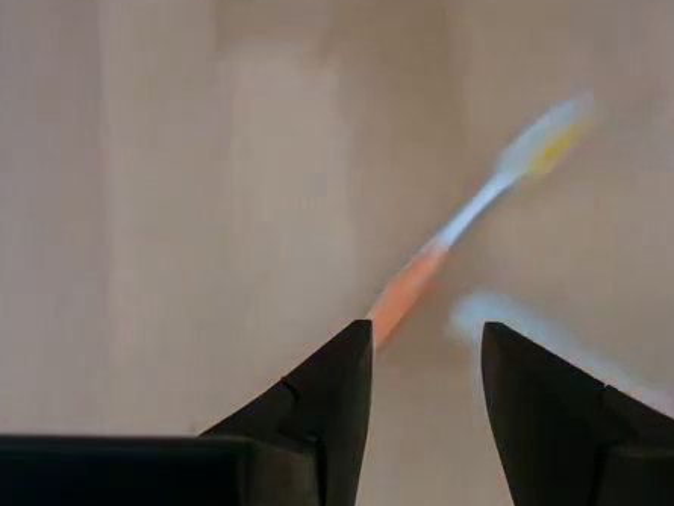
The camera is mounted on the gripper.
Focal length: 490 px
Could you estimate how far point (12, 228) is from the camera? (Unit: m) 0.204
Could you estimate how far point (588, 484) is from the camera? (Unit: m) 0.059
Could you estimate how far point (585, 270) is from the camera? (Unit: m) 0.170
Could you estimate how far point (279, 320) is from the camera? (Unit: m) 0.182
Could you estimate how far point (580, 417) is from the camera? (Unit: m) 0.062
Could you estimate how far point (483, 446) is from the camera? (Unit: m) 0.164
